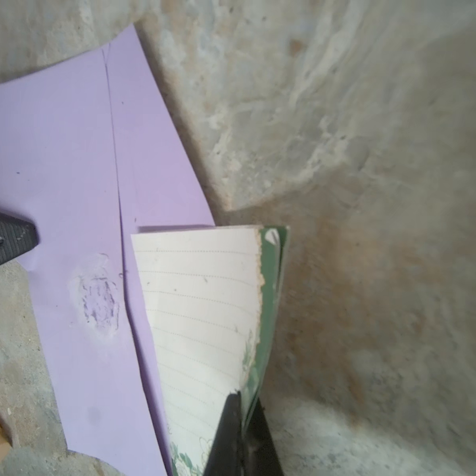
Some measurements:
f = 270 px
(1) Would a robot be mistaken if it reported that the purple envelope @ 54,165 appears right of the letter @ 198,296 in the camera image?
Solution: Yes.
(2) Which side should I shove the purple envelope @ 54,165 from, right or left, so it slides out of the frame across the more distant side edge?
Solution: Left.
